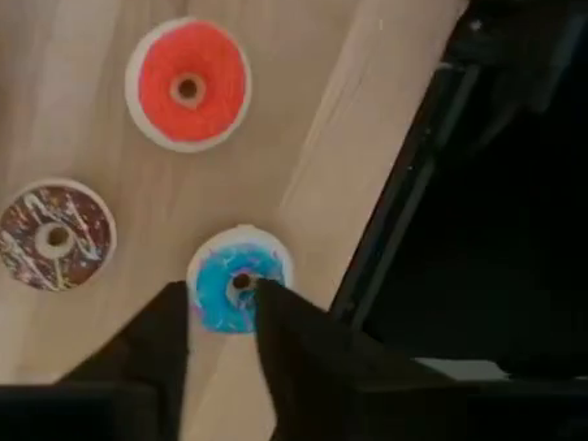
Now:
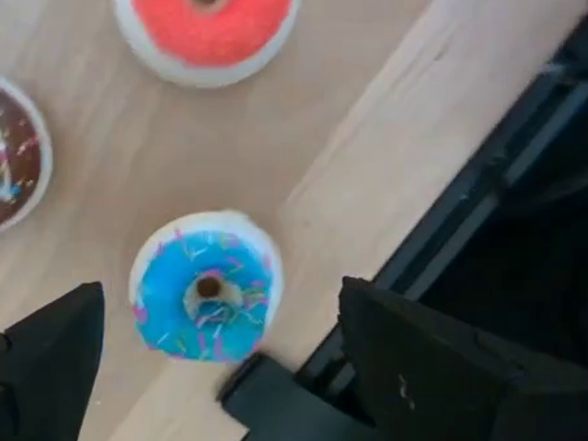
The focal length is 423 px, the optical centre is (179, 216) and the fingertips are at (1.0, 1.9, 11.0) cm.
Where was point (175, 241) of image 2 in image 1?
[211, 257]
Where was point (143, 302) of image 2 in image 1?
[200, 303]
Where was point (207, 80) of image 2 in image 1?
[205, 145]
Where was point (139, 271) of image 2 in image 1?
[192, 282]
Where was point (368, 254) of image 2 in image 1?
[350, 225]
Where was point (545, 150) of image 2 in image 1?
[456, 121]
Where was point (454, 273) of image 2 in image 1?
[419, 223]
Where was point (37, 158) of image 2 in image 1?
[106, 226]
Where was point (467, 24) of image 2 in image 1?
[373, 54]
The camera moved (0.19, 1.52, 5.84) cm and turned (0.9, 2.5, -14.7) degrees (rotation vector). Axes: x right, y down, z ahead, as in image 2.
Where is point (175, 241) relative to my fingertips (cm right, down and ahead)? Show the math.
Match in image 1: (211, 257)
Lens distortion: small
With the camera's turn undone = (211, 257) rotated by (-0.9, -2.5, 14.7) degrees = (180, 268)
Parallax in y = 268 - 241 = 27 px
Pixels from centre = 268 - 216 = 52 px
Depth = (focal length * move down - pixels from centre * move ahead) / parallax = (423 * 1.52 - 52 * 5.84) / 27 = (642.96 - 303.68) / 27 = 339.28 / 27 = 12.6 cm
Right of the camera = (x - centre x) * depth / focal length = (175 - 179) * 12.6 / 423 = -0.1 cm
Down from the camera = (y - centre y) * depth / focal length = (241 - 216) * 12.6 / 423 = 0.7 cm
Offset = (right, down, depth) - fingertips = (-0.1, 0.7, 12.6) - (1.0, 1.9, 11.0) = (-1.1, -1.2, 1.6) cm
Between the fingers? no
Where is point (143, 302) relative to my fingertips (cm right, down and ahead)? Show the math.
Match in image 1: (200, 303)
Lens distortion: small
With the camera's turn undone = (200, 303) rotated by (-0.9, -2.5, 14.7) degrees = (158, 310)
Parallax in x = 158 - 143 = 15 px
Pixels from centre = 158 - 179 = -21 px
Depth = (focal length * move right - pixels from centre * move ahead) / parallax = (423 * 0.19 - (-21) * 5.84) / 15 = (80.37 - (-122.64)) / 15 = 203.01 / 15 = 13.5 cm
Right of the camera = (x - centre x) * depth / focal length = (143 - 179) * 13.5 / 423 = -1.1 cm
Down from the camera = (y - centre y) * depth / focal length = (302 - 216) * 13.5 / 423 = 2.7 cm
Offset = (right, down, depth) - fingertips = (-1.1, 2.7, 13.5) - (1.0, 1.9, 11.0) = (-2.1, 0.8, 2.5) cm
Between the fingers? no
